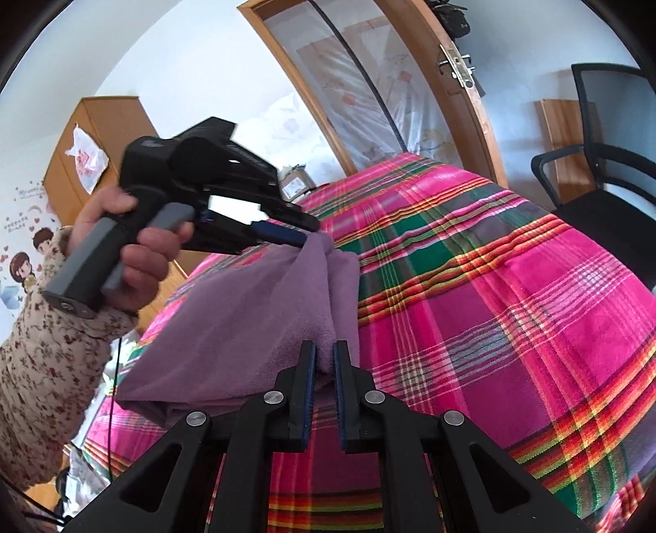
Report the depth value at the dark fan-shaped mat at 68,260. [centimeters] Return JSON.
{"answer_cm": null}
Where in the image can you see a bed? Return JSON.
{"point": [491, 295]}
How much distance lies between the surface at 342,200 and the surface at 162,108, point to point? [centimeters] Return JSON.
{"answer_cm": 169.1}
